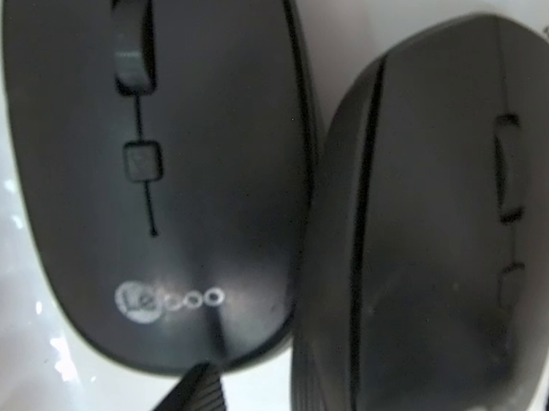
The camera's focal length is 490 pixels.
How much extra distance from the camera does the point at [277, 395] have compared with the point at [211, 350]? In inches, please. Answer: 1.8
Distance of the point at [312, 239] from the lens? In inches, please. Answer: 3.4
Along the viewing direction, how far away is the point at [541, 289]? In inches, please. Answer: 3.3
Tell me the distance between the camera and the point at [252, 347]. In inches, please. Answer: 4.1
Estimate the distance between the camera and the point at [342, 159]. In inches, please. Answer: 3.1
